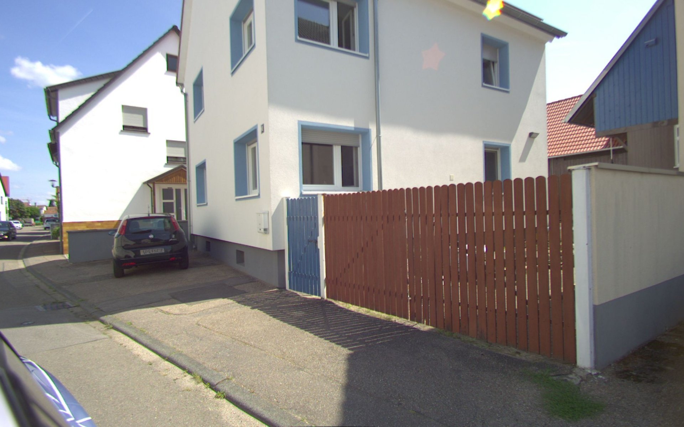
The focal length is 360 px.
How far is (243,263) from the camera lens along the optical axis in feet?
28.0

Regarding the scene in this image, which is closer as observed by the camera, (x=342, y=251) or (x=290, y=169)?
(x=342, y=251)

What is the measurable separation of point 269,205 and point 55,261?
10.5 m

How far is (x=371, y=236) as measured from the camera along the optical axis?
487 cm

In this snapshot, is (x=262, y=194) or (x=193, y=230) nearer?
(x=262, y=194)

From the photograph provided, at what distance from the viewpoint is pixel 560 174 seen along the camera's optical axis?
3.10 metres

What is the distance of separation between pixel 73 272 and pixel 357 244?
8549 mm

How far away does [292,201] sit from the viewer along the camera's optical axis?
20.7ft

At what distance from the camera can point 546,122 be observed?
11.1 meters

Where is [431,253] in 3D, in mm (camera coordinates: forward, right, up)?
(4068, 1091, -456)

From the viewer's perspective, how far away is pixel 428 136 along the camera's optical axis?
8469mm

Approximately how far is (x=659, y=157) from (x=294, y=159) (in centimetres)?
1344

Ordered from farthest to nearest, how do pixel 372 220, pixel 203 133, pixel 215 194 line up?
pixel 203 133, pixel 215 194, pixel 372 220

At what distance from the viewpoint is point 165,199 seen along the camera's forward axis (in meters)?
17.0

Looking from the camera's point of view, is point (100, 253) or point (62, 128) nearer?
point (100, 253)

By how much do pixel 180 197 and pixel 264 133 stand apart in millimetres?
12602

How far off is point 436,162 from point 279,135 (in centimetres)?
407

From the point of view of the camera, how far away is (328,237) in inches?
222

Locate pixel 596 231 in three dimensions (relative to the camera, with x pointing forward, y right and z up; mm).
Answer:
(2945, 2154, -152)

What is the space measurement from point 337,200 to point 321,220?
50cm

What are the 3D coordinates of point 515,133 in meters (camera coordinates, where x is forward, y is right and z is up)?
(10.29, 5.18, 2.22)

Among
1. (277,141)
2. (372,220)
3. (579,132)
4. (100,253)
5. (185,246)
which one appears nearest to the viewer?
(372,220)

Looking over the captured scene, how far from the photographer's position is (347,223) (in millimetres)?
5233
